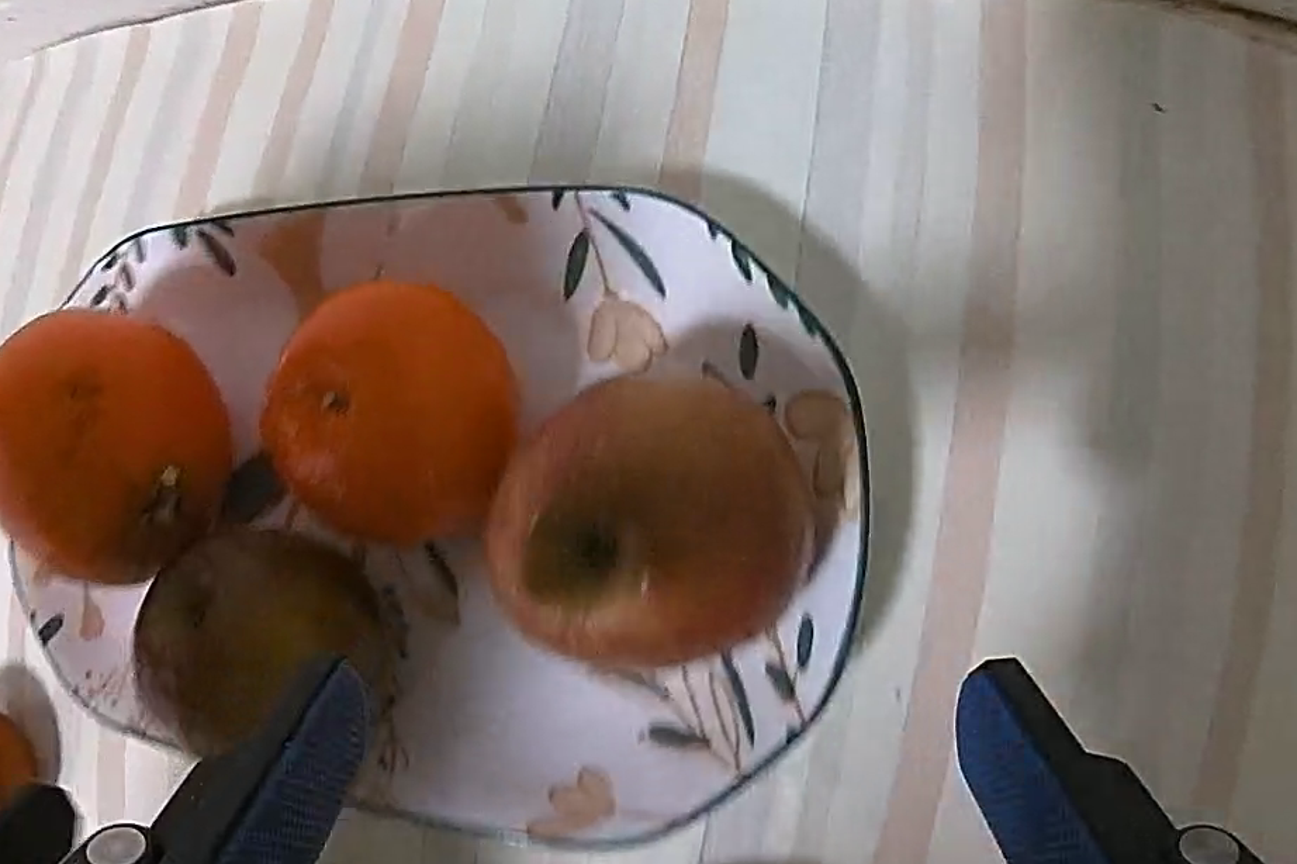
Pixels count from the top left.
Does the lighter red apple at (x=652, y=518) come in narrower than 100 mm? True or false? -> true
Assuming the camera doesn't move, which way should the dark red apple at (x=258, y=638) be pushed sideways so it sits in the horizontal centre of the image? -> right
Does the lighter red apple at (x=652, y=518) appear to the left or to the right of the dark red apple at (x=258, y=638) in the frame? -> right
Getting the dark red apple at (x=258, y=638) to the flowered plate at (x=750, y=719) means moving it which way on screen, right or left? -> right
Starting from the lighter red apple at (x=652, y=518), which way in the image do you go to reach the flowered plate at (x=750, y=719): up or down? -> down
